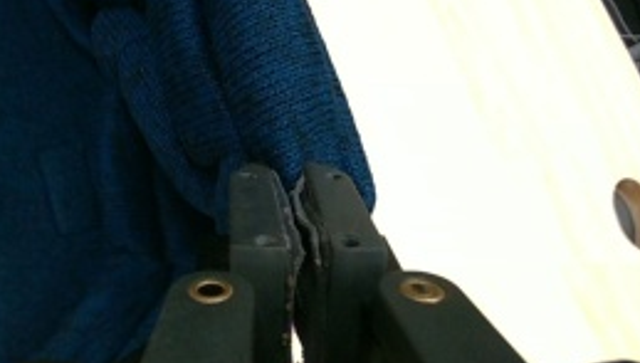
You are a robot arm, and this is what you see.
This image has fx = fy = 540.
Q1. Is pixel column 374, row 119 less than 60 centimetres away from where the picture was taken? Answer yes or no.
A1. yes

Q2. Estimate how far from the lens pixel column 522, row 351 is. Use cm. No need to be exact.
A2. 30 centimetres

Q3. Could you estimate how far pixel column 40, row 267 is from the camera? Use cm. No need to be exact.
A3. 18 centimetres

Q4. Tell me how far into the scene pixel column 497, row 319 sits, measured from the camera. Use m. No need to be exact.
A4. 0.30 metres

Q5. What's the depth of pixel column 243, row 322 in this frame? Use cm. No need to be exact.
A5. 7 centimetres

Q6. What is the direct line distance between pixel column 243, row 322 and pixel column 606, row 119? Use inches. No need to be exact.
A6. 16 inches

